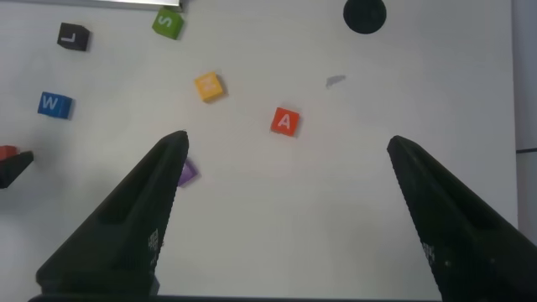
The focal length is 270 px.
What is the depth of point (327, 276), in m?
0.346
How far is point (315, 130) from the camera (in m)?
0.360
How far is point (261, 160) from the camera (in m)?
0.358
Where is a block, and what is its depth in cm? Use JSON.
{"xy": [73, 37], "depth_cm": 35.3}
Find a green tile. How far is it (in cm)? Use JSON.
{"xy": [166, 24], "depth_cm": 35.3}
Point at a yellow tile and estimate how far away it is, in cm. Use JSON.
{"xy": [207, 83], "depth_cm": 34.8}
